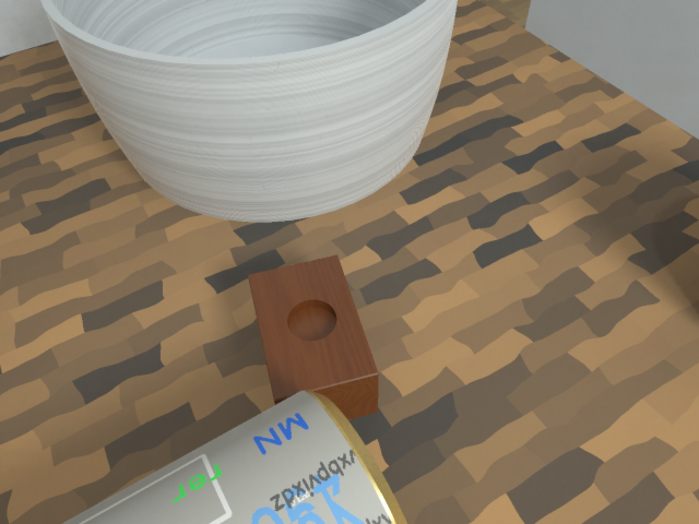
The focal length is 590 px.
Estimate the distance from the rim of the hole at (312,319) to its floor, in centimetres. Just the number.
0.6
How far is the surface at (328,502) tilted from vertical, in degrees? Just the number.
71
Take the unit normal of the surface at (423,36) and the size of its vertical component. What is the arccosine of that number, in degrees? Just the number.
89
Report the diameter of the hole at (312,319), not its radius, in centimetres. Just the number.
2.1
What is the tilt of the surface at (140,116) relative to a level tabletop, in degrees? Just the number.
86
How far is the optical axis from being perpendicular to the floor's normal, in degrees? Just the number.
50
